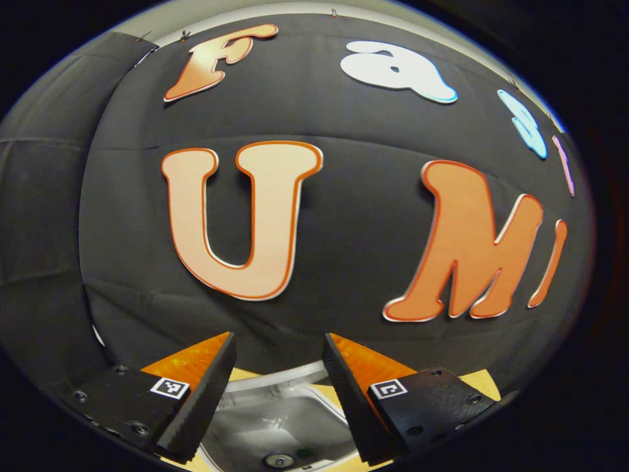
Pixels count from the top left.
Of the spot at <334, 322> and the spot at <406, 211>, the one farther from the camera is the spot at <334, 322>.
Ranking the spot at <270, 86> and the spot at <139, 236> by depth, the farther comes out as the spot at <139, 236>.
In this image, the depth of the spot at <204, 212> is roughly 14 inches.
